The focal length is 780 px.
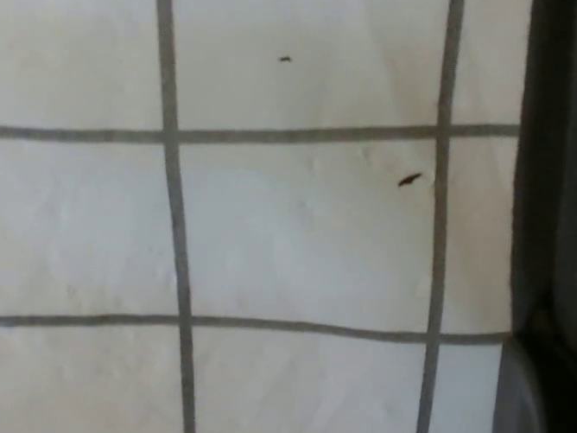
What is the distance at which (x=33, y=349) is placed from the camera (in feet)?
0.51

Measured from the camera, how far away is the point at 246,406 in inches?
6.33

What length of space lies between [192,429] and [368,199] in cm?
6.1

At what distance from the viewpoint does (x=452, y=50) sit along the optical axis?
133 millimetres

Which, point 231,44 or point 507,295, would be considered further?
point 507,295

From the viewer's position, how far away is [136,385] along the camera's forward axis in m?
0.16

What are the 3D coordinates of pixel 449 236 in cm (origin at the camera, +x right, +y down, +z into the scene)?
(3.0, 0.4, 14.7)

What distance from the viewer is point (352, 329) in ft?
0.51

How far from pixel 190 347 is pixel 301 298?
0.95 inches

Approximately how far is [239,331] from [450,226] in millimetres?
46

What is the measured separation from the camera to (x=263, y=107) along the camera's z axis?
0.14m

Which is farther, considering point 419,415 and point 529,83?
point 419,415

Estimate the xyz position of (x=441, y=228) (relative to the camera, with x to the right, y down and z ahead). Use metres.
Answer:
(0.029, 0.002, 0.147)

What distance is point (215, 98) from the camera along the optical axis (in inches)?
5.33

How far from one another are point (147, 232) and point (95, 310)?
0.02 meters

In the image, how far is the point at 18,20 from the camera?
129mm

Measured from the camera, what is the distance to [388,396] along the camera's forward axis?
0.528ft

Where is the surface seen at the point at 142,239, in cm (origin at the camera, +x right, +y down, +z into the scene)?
(-2.7, 0.4, 14.6)

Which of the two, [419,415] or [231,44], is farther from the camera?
[419,415]

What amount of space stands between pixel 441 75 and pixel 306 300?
50 mm
